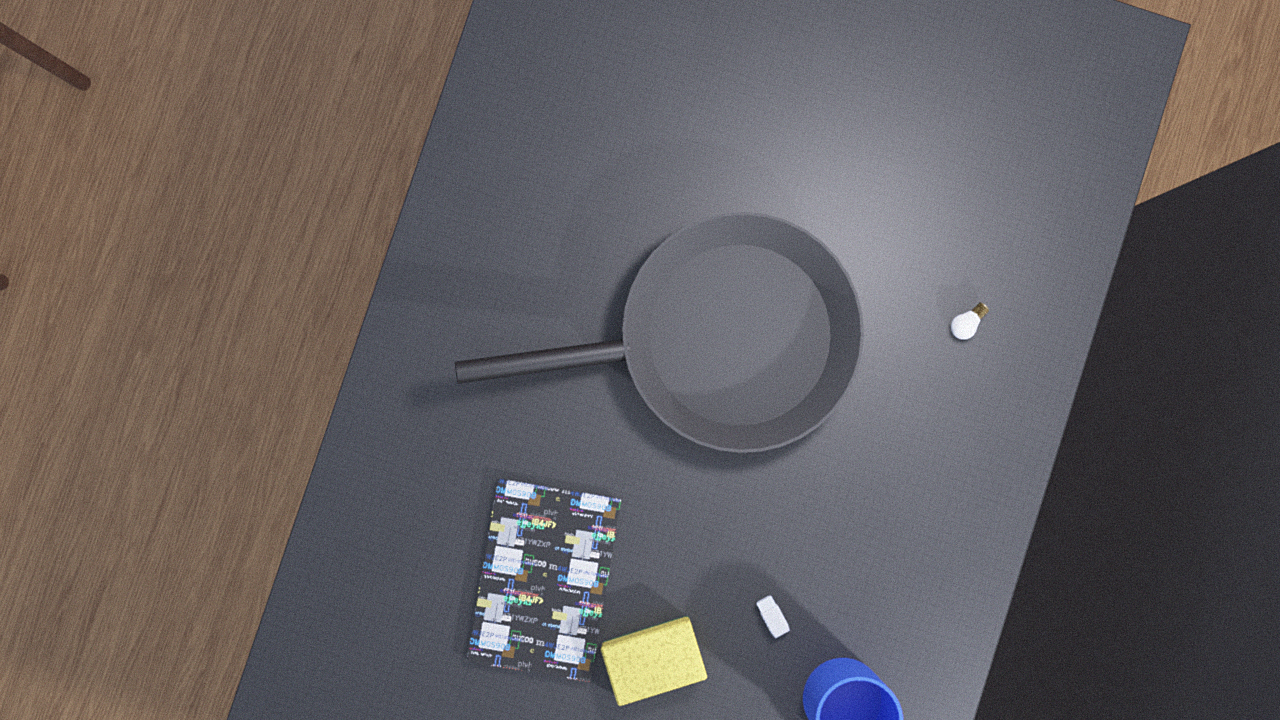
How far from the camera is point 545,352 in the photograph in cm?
122.1

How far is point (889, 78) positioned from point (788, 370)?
32.3cm

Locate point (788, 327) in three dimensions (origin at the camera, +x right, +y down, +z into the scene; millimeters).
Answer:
(153, -33, 1275)

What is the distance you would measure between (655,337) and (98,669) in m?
1.406

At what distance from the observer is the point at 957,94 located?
4.236 feet

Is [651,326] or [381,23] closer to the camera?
[651,326]

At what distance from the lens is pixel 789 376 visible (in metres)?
1.272

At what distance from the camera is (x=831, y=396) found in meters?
1.242

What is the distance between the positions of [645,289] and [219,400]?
3.893ft

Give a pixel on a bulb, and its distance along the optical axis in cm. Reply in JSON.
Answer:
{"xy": [968, 321], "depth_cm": 125.5}

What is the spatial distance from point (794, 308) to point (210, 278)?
50.73 inches

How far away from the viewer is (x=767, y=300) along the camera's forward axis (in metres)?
1.276

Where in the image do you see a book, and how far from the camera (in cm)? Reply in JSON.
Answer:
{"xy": [543, 580], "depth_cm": 125.6}

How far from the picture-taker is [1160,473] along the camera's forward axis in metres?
1.584

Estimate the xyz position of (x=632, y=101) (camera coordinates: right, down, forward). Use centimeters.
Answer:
(-0.8, -26.9, 129.1)

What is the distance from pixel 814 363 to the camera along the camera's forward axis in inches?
50.11

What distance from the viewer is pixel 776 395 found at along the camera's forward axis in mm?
1271

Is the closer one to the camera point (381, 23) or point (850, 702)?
point (850, 702)
